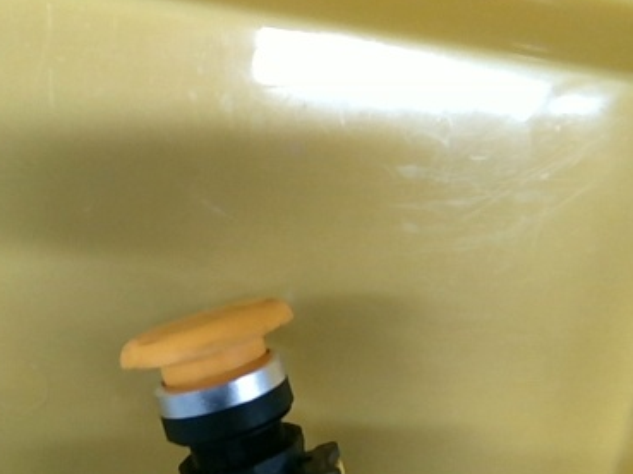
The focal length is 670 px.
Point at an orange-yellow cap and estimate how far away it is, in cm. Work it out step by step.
Location: (210, 347)
Edges: (148, 369), (288, 322)
Size in pixels = √((288 − 148)² + (369 − 322)²) = 148 px
True size ≈ 3.3 cm
Depth = focal length × true size / size in pixels = 670 × 3.3 / 148 = 14.9 cm
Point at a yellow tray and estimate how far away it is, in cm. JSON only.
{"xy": [530, 153], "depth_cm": 16.7}
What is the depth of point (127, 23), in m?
0.161
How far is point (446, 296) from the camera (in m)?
0.176
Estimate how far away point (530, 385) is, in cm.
18.2
